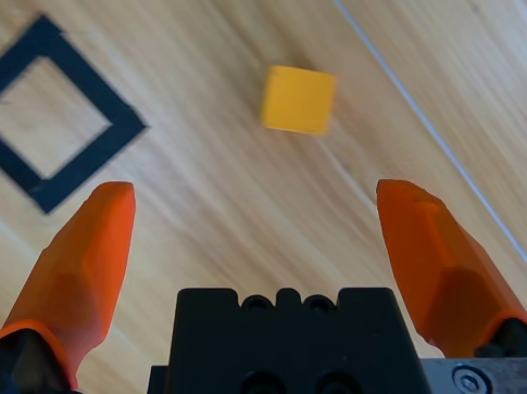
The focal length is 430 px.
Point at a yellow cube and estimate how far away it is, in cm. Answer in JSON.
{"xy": [299, 94], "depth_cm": 26.1}
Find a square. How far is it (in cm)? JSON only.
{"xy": [42, 40], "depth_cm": 28.3}
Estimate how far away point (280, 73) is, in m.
0.26
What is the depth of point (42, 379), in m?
0.08
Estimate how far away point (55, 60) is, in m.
0.29
